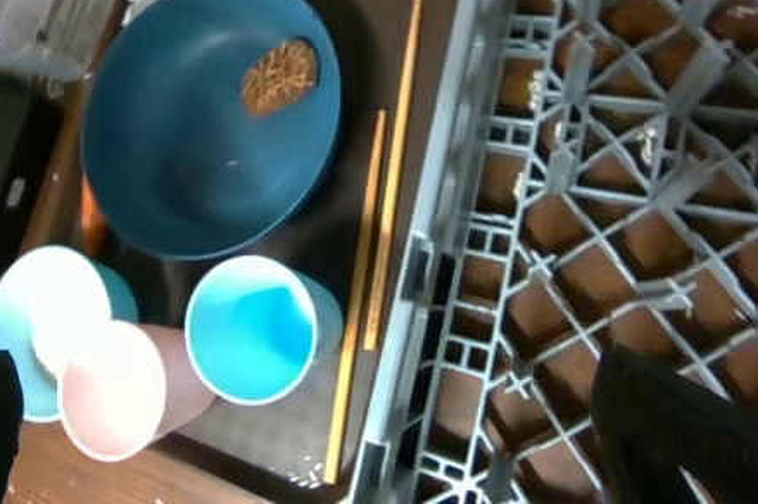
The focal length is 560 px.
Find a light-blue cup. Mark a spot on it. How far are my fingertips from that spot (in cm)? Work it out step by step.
Where the fingertips would meet: at (305, 396), depth ≈ 9.5 cm
Light-blue cup: at (265, 316), depth ≈ 35.1 cm
Ahead = object depth - fingertip depth = 35.1 - 9.5 = 25.6 cm
Right of the fingertips ≈ -2.6 cm
Down from the fingertips ≈ 4.4 cm
Total distance = √(ahead² + right² + down²) = √(25.6² + (-2.6)² + 4.4²) = 26.1 cm
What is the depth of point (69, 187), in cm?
47.3
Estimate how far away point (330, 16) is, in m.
0.411
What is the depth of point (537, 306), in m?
0.320
